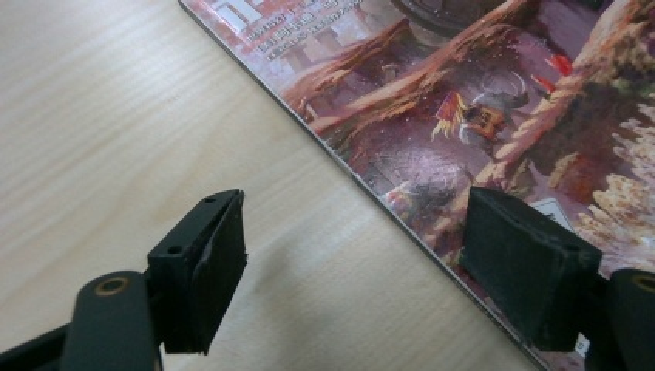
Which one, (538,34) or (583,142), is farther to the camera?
(538,34)

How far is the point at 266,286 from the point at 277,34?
0.388 feet

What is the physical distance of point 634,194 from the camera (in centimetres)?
9.1

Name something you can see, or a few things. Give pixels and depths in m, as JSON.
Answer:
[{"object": "magazine cover", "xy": [464, 99], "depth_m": 0.113}]

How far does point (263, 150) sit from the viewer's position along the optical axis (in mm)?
138

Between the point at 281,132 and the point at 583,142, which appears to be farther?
the point at 281,132

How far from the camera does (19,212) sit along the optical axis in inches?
5.49

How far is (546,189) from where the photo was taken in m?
0.095

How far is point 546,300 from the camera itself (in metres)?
0.066

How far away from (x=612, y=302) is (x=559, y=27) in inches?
4.40

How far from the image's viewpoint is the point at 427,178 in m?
0.101

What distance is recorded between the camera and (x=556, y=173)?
0.097m

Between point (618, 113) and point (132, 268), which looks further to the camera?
point (132, 268)

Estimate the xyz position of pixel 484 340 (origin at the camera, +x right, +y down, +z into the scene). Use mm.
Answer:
(47, 47, 100)

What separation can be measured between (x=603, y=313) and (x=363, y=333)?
0.064m

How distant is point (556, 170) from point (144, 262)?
14.1cm

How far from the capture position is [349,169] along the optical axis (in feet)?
0.381

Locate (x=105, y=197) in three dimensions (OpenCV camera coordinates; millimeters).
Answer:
(-92, 5, 138)
